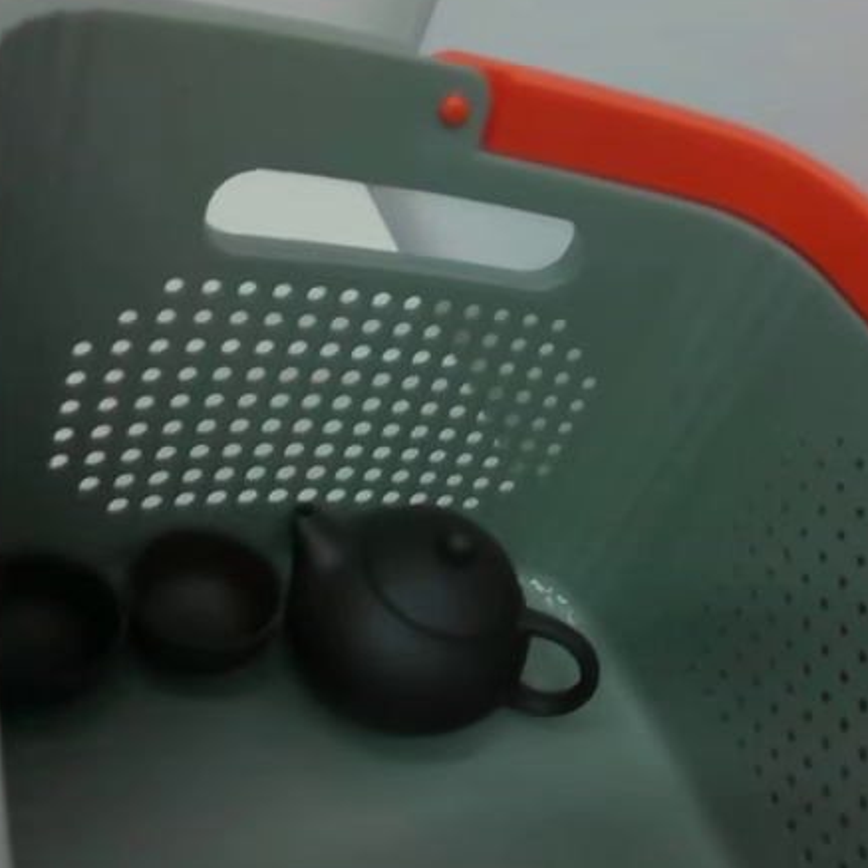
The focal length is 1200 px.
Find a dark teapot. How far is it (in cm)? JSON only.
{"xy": [412, 622], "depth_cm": 36.7}
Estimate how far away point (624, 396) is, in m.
0.415
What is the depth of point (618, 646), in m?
0.452
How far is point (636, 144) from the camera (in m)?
0.340
